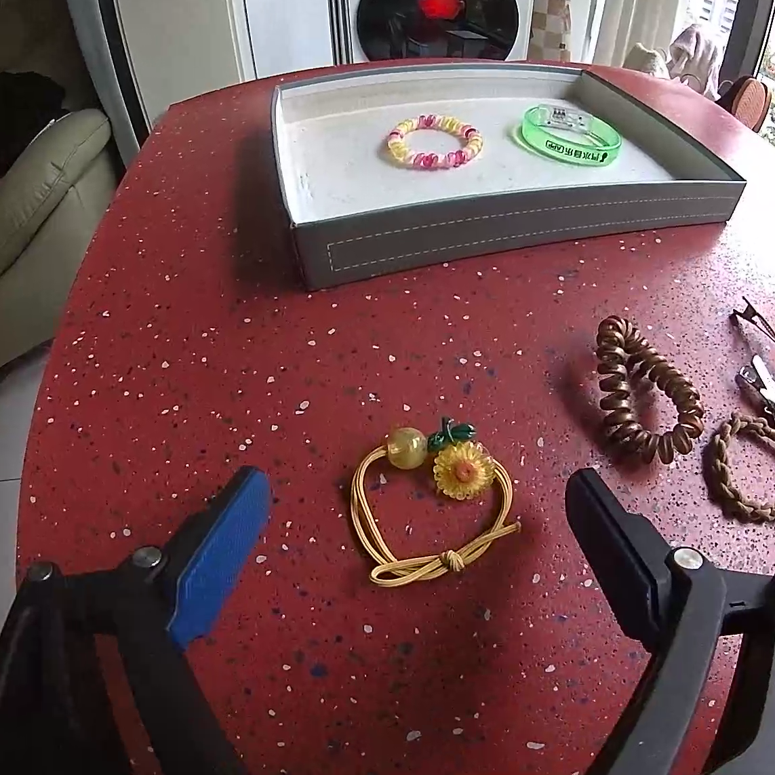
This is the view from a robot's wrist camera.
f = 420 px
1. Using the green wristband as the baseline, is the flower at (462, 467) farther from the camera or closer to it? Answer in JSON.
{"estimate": "closer"}
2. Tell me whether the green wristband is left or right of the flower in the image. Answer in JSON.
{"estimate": "right"}
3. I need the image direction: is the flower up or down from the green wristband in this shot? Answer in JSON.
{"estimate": "down"}
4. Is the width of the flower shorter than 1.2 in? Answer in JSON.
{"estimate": true}
